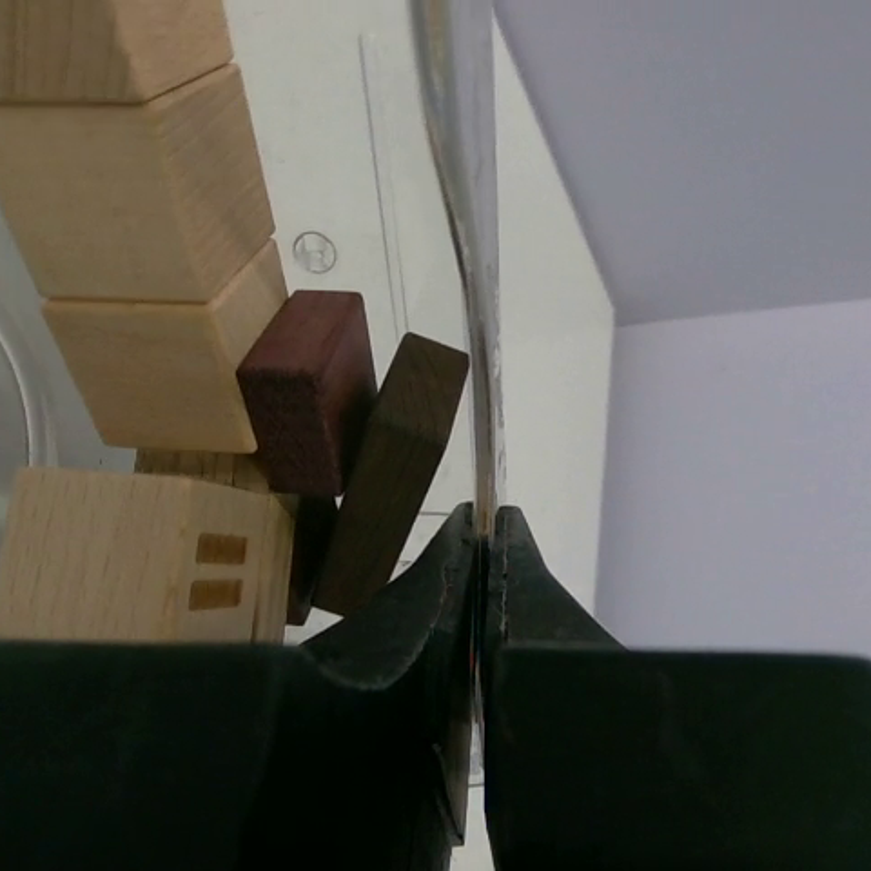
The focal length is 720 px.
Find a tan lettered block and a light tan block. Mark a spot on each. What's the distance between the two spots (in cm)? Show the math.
Tan lettered block: pixel (113, 557), depth ≈ 9.8 cm
Light tan block: pixel (129, 200), depth ≈ 9.5 cm
Gap across the image ≈ 4.9 cm
Depth gap = 9.8 - 9.5 = 0.3 cm
Total distance = √(gap across the image² + depth gap²) = √(4.9² + 0.3²) = 4.9 cm
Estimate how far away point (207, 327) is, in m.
0.11
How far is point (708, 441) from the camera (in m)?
0.66
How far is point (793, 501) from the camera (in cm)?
60.9
